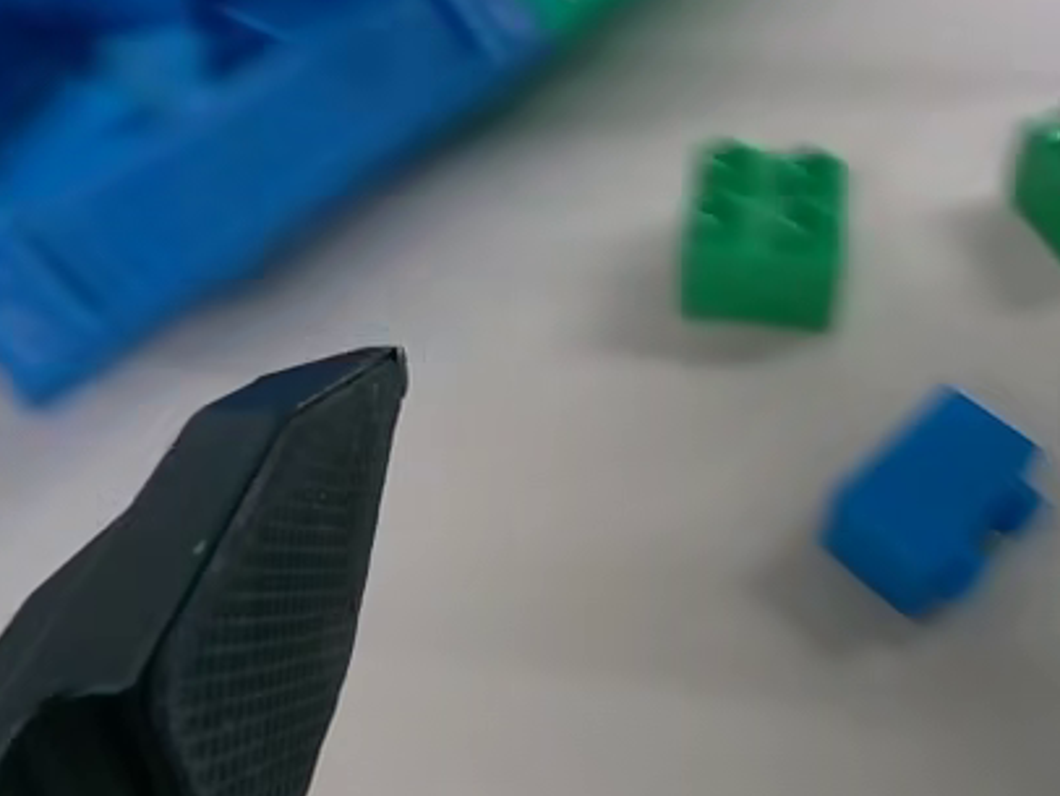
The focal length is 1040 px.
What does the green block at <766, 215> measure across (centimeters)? 3.1 cm
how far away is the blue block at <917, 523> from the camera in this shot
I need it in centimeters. 16.1 cm
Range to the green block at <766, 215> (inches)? 8.1 in
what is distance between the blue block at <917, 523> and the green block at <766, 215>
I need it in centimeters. 7.2 cm
